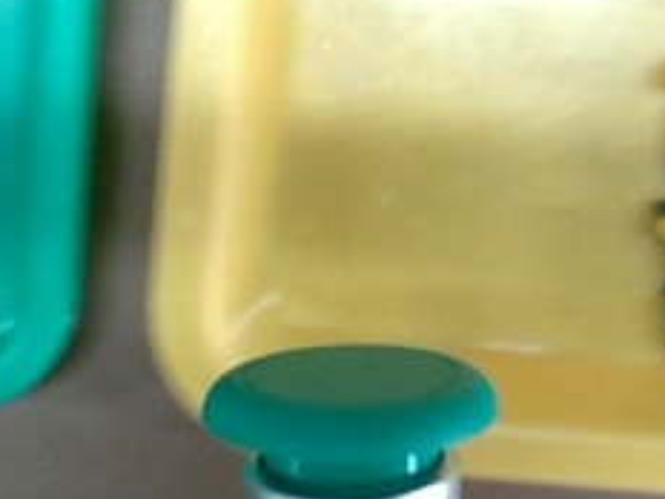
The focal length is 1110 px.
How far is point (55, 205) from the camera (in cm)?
25.4
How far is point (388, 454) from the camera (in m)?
0.14
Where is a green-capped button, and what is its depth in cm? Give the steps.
Position in the image: (342, 423)
Opposite edges: (211, 429), (497, 411)
Size in the image = √((497 − 211)² + (429 − 411)²) = 287 px
Physical size ≈ 3.8 cm
Distance = focal length × physical size ÷ size in the image = 1110 × 3.8 ÷ 287 = 14.7 cm
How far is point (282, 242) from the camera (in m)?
0.28
